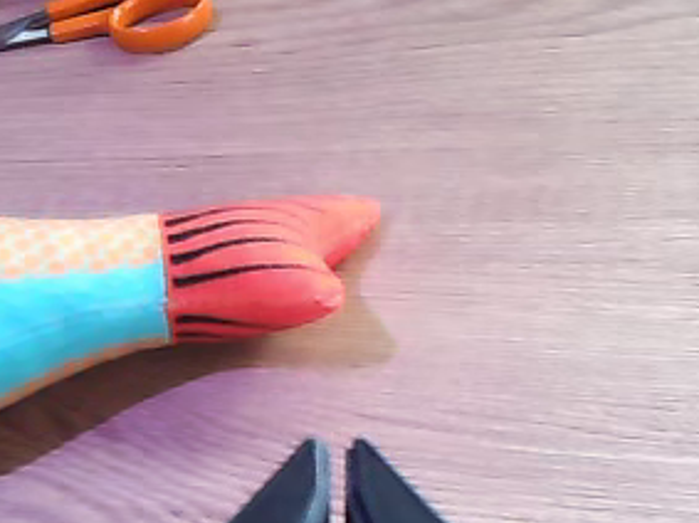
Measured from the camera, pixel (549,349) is 249 millimetres away.
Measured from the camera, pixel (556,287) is 261 millimetres away.
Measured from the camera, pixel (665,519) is 219 millimetres away.
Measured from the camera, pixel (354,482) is 117 millimetres away.
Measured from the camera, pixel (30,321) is 224 millimetres away.
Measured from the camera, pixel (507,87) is 312 millimetres away.
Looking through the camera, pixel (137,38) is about 338 millimetres away.
